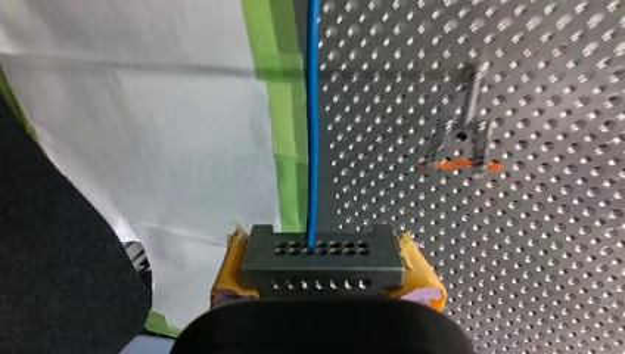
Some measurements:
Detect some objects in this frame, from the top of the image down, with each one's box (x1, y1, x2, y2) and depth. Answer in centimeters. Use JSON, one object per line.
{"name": "green tape", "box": [242, 0, 308, 232], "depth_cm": 40.6}
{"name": "white paper sheet", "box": [0, 0, 280, 327], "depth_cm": 51.6}
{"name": "metal bracket", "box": [422, 65, 491, 174], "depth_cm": 39.4}
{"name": "green tape", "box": [0, 69, 37, 142], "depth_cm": 59.8}
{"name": "green tape", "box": [144, 310, 181, 338], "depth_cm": 76.2}

